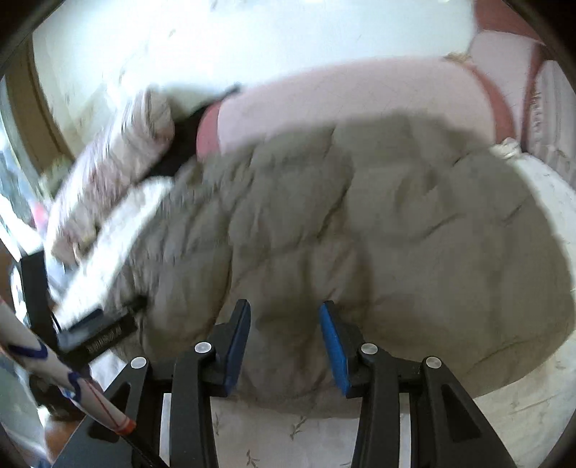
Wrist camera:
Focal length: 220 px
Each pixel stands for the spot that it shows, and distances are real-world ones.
The vector from the spot at 115,217 to the spot at 199,82 has a length of 550 millimetres.
A string stretched from the spot at 449,241 to the spot at 224,113 would measure 546 millimetres.
In this image, the spot at 174,90 is behind the spot at 224,113 by roughly 133 millimetres.
The distance between the lens and the spot at 115,217 is 547 millimetres.
Out of the spot at 199,82 and the spot at 105,261, closest to the camera is the spot at 105,261.
